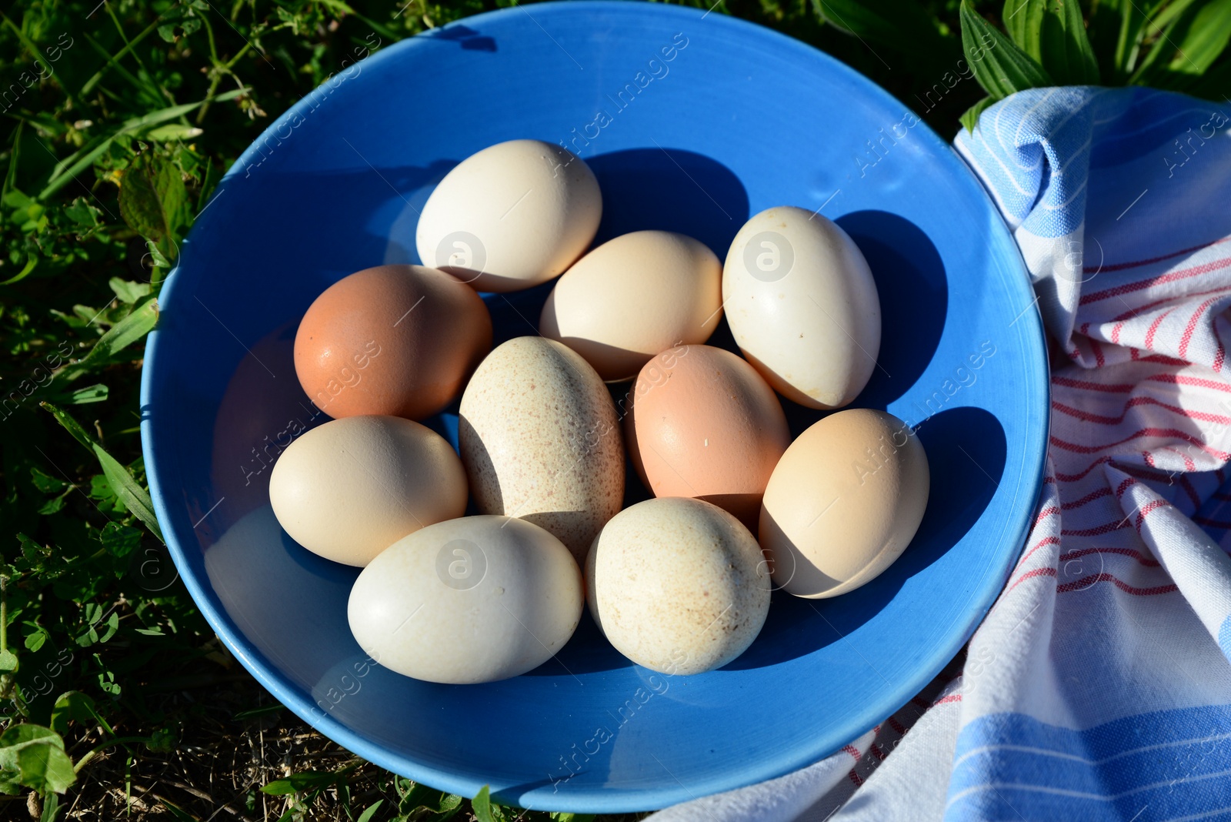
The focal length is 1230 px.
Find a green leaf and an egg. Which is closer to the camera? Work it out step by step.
Green leaf: pixel (114, 472), depth ≈ 36.7 cm
Egg: pixel (468, 602), depth ≈ 29.7 cm
Comparison: 29.7 < 36.7
Answer: egg
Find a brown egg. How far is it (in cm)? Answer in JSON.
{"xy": [391, 342], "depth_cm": 33.0}
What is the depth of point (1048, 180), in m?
0.333
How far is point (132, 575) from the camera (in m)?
0.376
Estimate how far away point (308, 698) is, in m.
0.308
